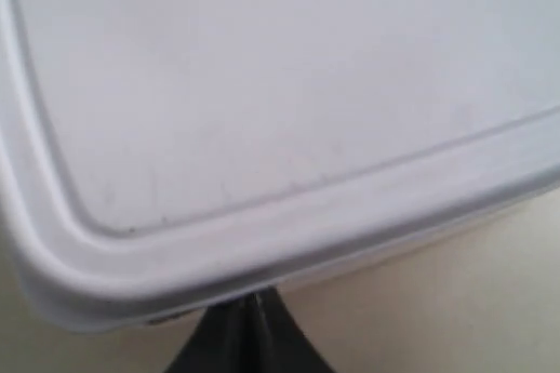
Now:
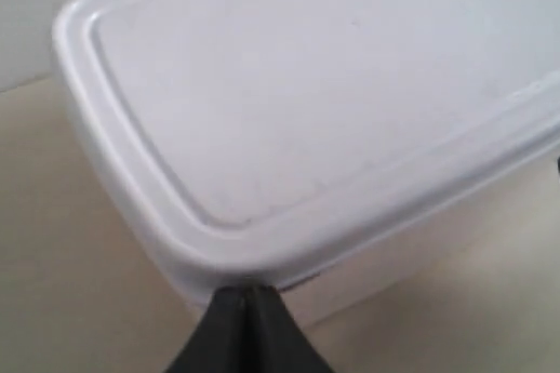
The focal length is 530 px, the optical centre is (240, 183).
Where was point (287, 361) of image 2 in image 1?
on the gripper
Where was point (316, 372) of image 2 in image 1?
on the gripper
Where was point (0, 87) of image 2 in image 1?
out of view
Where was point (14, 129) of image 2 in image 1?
out of view
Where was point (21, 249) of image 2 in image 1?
out of view
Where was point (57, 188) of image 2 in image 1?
out of view
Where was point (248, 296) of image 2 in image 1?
on the gripper
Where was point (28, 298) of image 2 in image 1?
out of view
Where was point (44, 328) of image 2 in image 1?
out of view
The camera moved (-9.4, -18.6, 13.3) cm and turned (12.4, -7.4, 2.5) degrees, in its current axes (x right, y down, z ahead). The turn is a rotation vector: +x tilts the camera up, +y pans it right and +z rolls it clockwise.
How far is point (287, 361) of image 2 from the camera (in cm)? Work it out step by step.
In image 1: it moves with the camera, so can't triangulate
Estimated depth: about 8.4 cm
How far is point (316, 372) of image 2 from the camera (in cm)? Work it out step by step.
In image 1: it moves with the camera, so can't triangulate
Estimated depth: about 8.1 cm
